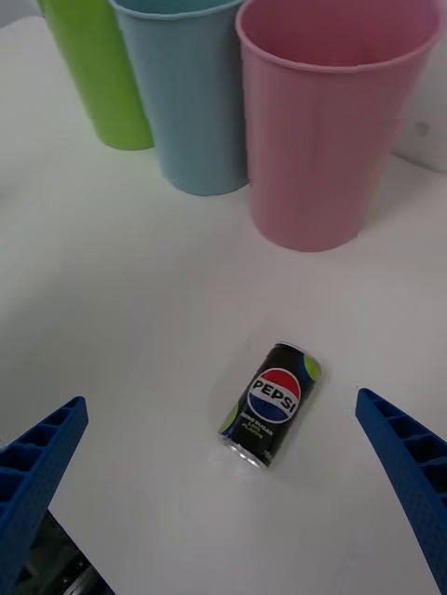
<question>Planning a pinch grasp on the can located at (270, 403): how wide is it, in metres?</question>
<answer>I'd estimate 0.049 metres.</answer>
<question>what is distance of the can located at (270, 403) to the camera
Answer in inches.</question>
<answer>About 12.3 inches.</answer>
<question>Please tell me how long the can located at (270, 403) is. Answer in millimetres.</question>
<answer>I make the can located at (270, 403) about 104 millimetres.</answer>
